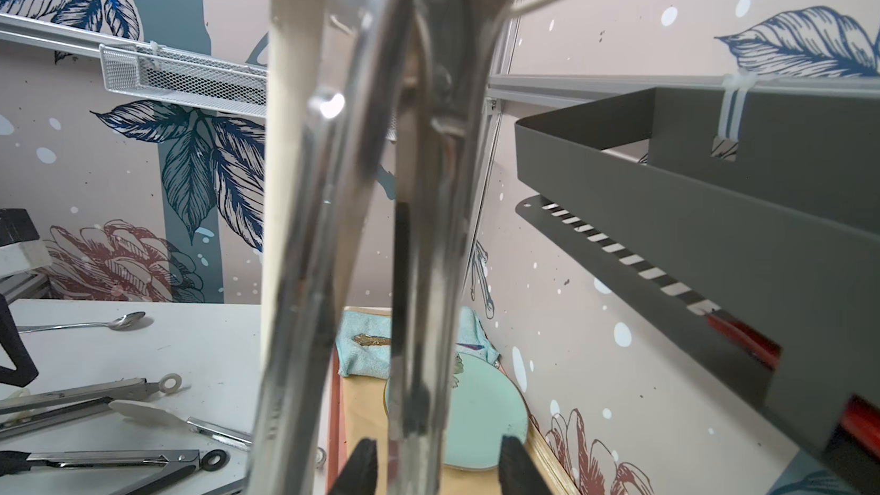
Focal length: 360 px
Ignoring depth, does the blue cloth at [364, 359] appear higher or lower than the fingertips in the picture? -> In the picture, the blue cloth at [364, 359] appears higher than the fingertips.
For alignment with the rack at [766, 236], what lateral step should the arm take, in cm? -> Should be 8.9 centimeters right.
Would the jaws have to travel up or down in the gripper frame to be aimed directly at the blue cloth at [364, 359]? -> Move the gripper down.
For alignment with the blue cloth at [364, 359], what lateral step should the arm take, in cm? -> Should be 10.5 centimeters left.
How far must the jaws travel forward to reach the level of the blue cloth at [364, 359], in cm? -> 33.4 centimeters or so.
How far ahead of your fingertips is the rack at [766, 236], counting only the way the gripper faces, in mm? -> I'd say 26 millimeters.
